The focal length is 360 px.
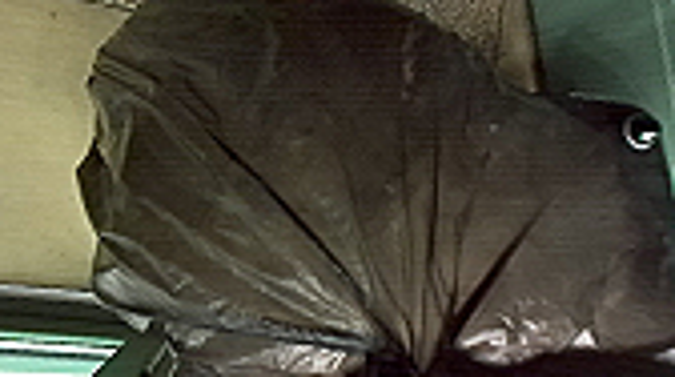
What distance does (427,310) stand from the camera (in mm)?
132

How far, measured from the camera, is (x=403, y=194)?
13.9cm

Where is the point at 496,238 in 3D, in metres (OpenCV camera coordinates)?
(0.062, 0.020, 0.143)

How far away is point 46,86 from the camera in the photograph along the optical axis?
24.35 inches

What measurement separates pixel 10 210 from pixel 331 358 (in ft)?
2.374

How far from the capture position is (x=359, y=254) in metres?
0.133

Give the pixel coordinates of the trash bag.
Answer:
(303,150)

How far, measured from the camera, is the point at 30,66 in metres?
0.612

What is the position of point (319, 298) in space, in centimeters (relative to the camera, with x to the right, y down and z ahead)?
(-0.7, 4.0, 13.3)

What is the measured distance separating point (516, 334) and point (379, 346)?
52 millimetres

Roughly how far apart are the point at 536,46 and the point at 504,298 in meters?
0.861

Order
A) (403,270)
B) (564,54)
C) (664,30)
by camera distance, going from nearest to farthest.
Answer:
(403,270)
(664,30)
(564,54)

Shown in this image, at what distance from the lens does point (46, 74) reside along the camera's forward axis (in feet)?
2.025

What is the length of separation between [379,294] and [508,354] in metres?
0.054

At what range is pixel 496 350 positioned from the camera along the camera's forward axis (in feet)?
0.443

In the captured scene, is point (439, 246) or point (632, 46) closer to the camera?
point (439, 246)

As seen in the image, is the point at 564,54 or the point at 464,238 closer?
the point at 464,238

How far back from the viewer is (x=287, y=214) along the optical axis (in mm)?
140
